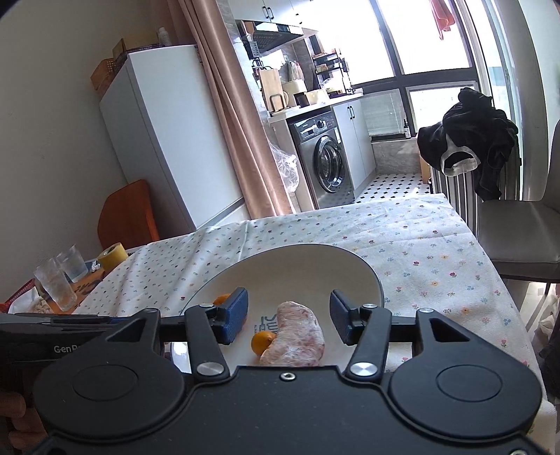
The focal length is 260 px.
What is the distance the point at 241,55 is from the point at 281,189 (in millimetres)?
784

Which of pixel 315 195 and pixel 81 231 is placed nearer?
pixel 81 231

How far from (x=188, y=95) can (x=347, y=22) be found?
213.2 centimetres

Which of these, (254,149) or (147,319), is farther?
(254,149)

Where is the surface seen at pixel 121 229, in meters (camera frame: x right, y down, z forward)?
(-0.828, -0.011, 1.112)

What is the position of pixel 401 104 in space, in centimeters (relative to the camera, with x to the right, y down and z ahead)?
(115.3, -128.9, 224.1)

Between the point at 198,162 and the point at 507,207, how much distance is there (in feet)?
4.357

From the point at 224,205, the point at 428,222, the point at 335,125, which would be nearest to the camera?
the point at 428,222

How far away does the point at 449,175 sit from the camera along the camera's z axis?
0.911m

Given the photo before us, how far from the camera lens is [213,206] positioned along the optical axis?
116.5cm

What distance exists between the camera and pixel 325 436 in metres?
0.037

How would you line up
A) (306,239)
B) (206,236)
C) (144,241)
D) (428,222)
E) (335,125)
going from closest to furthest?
(428,222), (306,239), (206,236), (144,241), (335,125)

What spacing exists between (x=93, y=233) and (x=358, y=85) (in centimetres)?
265.7

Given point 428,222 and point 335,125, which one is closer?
point 428,222

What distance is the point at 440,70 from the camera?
1.780 metres

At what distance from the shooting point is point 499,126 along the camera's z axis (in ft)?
2.209

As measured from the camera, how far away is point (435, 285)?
0.751 feet

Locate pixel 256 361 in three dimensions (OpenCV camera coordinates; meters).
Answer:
(-0.027, 0.110, 0.201)

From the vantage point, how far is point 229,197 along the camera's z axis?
124.1cm

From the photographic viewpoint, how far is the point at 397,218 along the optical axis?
1.214 feet

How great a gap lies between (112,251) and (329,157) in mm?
1646

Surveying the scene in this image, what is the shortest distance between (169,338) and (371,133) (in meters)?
2.854

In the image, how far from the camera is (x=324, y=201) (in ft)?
6.107
